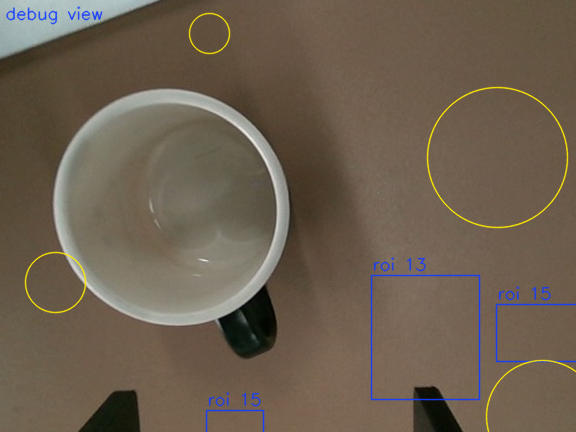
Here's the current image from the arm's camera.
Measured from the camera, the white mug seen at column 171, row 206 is 11 inches away.
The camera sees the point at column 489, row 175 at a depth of 11 inches.
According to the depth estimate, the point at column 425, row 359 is 11 inches from the camera.
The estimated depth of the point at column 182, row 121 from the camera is 11 inches.
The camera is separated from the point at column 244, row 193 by 11 inches.
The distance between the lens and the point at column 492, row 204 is 11 inches.
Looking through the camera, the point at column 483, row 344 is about 11 inches away.
